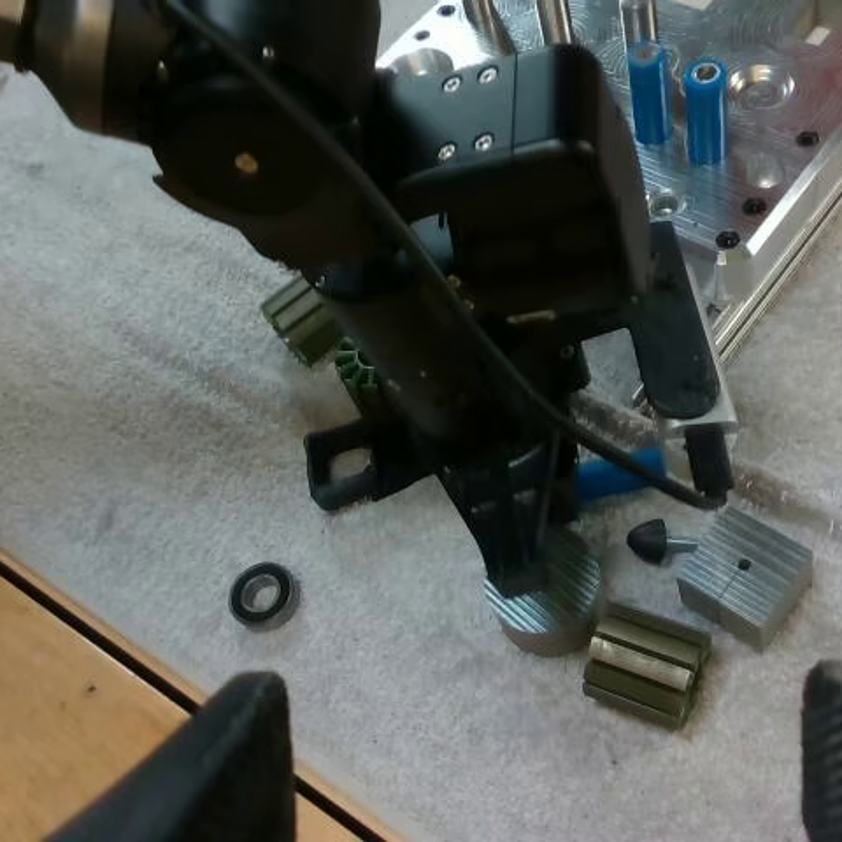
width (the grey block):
5 centimeters
